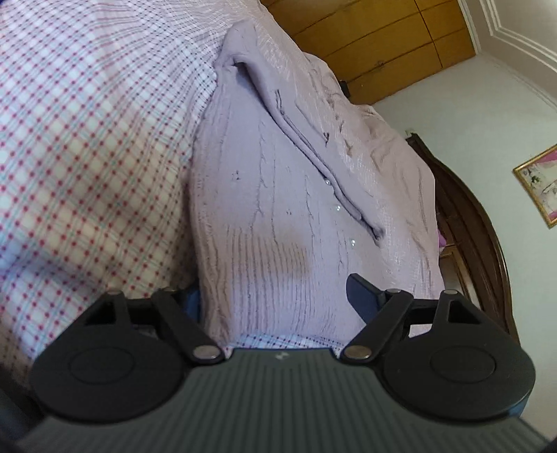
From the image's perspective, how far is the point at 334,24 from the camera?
2.276m

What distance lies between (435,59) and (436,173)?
7.191 ft

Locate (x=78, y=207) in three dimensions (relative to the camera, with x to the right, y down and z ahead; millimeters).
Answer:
(-84, -6, 84)

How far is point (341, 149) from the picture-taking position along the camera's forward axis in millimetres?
722

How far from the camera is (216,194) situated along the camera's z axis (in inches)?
6.15

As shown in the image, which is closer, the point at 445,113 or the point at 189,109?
the point at 189,109

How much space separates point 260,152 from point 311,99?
570mm

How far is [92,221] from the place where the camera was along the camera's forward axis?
9.1 centimetres

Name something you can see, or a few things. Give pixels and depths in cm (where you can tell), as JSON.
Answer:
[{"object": "lilac cable-knit cardigan", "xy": [275, 195]}, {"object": "dark wooden headboard", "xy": [477, 244], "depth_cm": 138.9}, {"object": "checked bedsheet", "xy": [87, 139], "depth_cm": 8.3}]

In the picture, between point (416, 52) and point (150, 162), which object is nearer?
point (150, 162)

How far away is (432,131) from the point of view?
244.6 centimetres

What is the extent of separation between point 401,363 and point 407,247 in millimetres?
885

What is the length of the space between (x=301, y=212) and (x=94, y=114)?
0.194 meters

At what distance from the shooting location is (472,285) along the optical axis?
1.330m

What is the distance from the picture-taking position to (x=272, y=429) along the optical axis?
0.040m

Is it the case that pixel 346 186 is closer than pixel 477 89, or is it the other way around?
pixel 346 186

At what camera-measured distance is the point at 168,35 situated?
160mm

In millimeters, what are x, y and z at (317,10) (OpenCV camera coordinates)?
(408, -2303, 2132)
